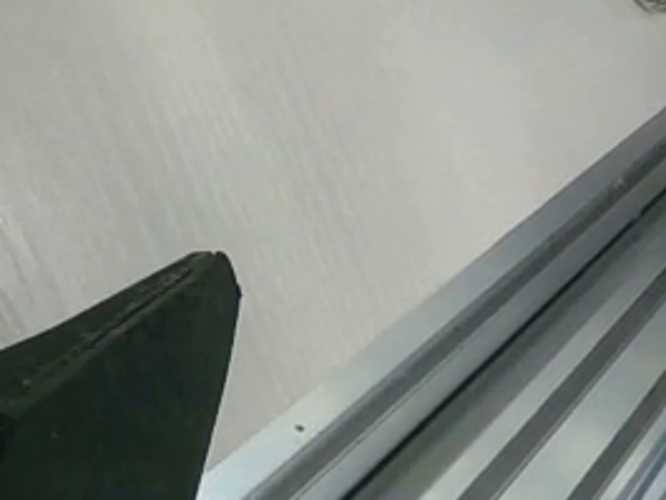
point (x=335, y=262)-point (x=144, y=177) closer to camera ... Point (x=144, y=177)
depth at point (x=109, y=114) ... 0.21 m
point (x=36, y=325) range from camera ... 0.19 m
estimated depth of point (x=204, y=169) ... 0.22 m
point (x=192, y=157) depth (from camera) ... 0.22 m
